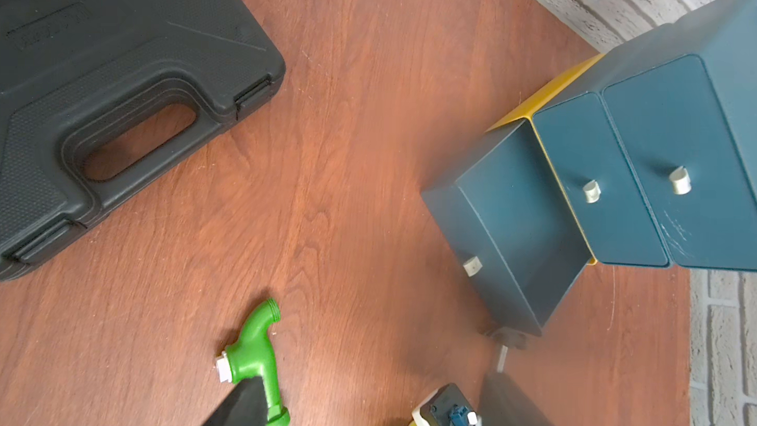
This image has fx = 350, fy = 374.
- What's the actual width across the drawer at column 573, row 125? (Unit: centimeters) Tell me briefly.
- Around 6.7 centimetres, I'd say.
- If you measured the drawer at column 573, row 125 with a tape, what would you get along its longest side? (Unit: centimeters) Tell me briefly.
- Best guess, 18.1 centimetres.
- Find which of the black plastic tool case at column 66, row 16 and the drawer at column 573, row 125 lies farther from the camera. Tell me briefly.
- Farther: the drawer
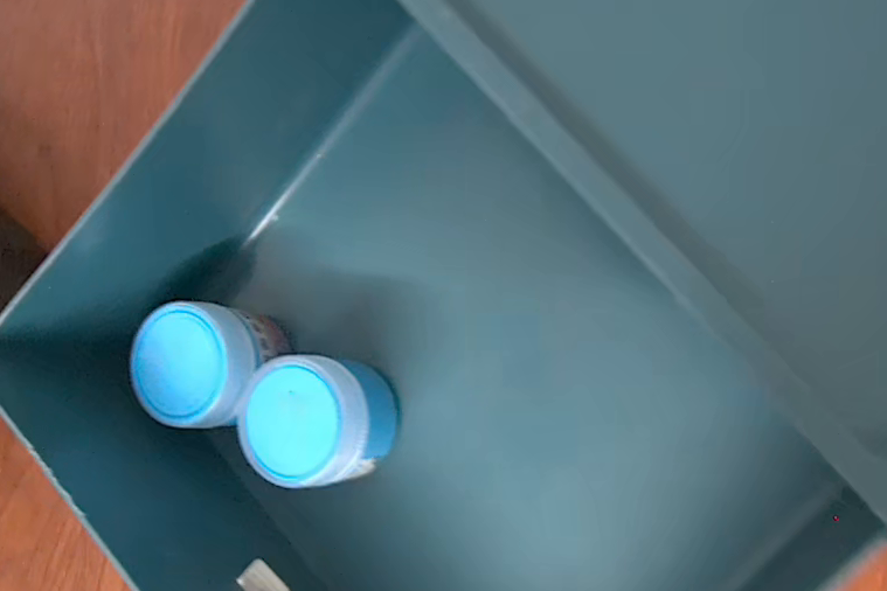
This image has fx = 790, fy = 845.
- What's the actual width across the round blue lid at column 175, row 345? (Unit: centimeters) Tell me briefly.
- Around 2.9 centimetres, I'd say.
